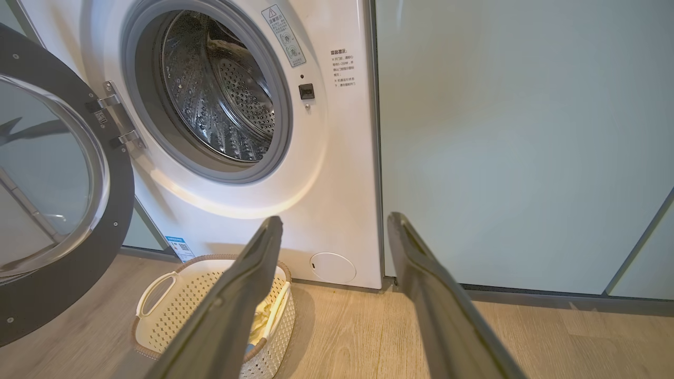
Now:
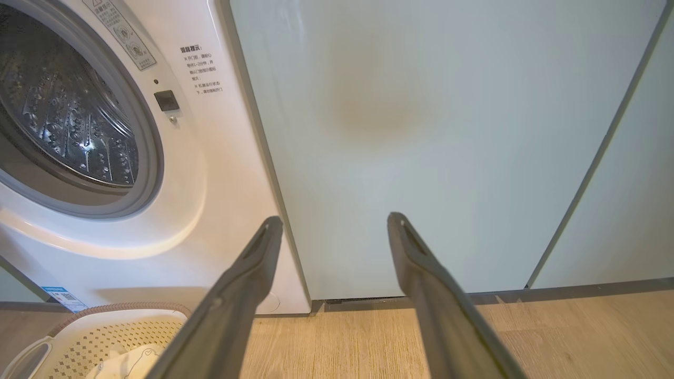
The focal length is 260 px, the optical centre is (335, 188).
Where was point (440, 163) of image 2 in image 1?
[533, 157]
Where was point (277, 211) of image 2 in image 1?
[374, 192]
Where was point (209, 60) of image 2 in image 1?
[351, 60]
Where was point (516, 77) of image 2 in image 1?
[614, 83]
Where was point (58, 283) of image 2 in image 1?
[180, 234]
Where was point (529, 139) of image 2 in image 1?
[623, 141]
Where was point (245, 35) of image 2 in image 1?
[382, 42]
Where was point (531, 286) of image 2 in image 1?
[609, 293]
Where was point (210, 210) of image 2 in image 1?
[320, 182]
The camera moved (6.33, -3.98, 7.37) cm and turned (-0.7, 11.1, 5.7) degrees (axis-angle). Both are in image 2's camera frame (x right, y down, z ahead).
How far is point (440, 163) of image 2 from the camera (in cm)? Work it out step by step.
Same point in image 1: (533, 157)
Lens distortion: small
Corrected for the turn = (533, 157) rotated by (0.7, -11.1, -5.7) degrees = (460, 142)
Disparity in y = 142 - 163 = -21 px
Pixels from centre = 142 - 188 = -46 px
Depth = (focal length * move down - pixels from centre * move ahead) / disparity = (260 * (-3.98) - (-46) * 7.37) / (-21) = (-1034.8 - (-339.02)) / (-21) = -695.78 / (-21) = 33.1 cm
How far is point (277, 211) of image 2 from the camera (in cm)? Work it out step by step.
Same point in image 1: (374, 192)
Lens distortion: small
Corrected for the turn = (374, 192) rotated by (0.7, -11.1, -5.7) degrees = (323, 187)
Disparity in x = 323 - 277 = 46 px
Pixels from centre = 323 - 335 = -12 px
Depth = (focal length * move right - pixels from centre * move ahead) / disparity = (260 * 6.33 - (-12) * 7.37) / 46 = (1645.8 - (-88.44)) / 46 = 1734.24 / 46 = 37.7 cm
